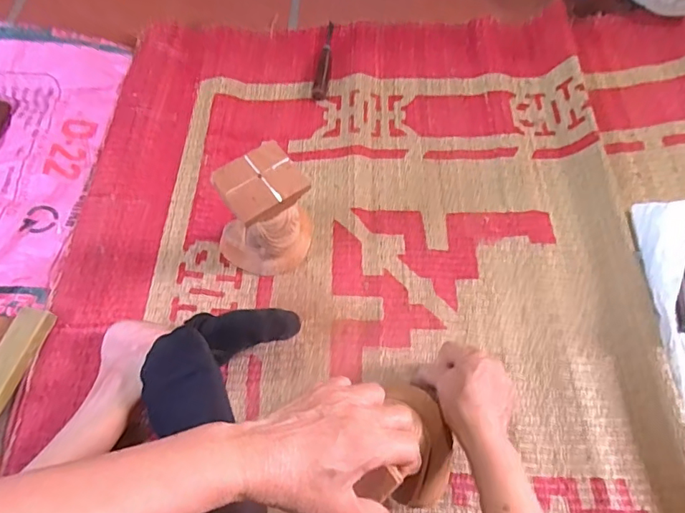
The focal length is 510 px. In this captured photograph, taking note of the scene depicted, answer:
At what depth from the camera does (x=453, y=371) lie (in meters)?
0.494

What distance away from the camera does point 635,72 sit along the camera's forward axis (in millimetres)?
767

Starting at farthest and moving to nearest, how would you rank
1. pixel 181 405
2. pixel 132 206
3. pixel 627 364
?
pixel 132 206 > pixel 627 364 > pixel 181 405

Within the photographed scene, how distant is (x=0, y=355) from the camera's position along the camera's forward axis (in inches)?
22.74

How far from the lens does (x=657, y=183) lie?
678 millimetres

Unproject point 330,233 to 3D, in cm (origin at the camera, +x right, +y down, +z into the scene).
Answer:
(-1.6, -3.1, 66.8)

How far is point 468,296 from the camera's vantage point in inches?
24.43

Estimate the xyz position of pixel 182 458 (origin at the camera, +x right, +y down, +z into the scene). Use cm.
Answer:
(-9.4, 11.8, 29.5)

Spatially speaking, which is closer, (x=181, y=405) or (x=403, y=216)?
(x=181, y=405)

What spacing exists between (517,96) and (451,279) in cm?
32.3

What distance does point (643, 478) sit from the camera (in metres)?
0.518

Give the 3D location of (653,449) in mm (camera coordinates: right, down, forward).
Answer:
(322, 200, 523)

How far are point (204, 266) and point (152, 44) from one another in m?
0.410

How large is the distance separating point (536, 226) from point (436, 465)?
0.339 meters

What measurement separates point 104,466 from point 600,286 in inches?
22.03

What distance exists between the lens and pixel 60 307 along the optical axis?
0.619 meters

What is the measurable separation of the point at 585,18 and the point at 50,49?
85.0cm

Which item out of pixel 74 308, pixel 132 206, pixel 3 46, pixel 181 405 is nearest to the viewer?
pixel 181 405

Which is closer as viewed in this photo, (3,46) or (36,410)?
(36,410)

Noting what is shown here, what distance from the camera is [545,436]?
1.778 ft

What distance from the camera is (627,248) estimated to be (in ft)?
2.019

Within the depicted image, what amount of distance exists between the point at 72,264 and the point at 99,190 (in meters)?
0.111

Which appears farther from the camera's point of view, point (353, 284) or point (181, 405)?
point (353, 284)
